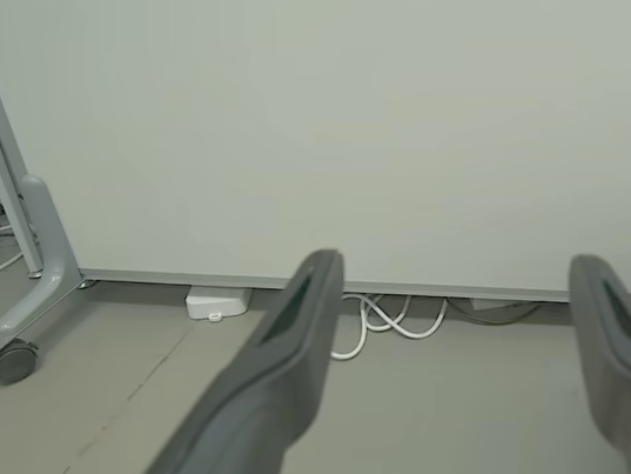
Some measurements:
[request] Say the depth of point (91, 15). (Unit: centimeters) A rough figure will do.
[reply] Around 81 cm.
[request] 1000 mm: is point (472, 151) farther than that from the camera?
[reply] No.
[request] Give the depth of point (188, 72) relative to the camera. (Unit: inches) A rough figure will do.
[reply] Around 32 in.
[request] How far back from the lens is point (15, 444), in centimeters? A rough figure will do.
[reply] Around 82 cm.
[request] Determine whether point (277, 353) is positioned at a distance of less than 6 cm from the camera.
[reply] No.
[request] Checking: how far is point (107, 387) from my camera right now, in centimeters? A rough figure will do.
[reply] Around 89 cm.
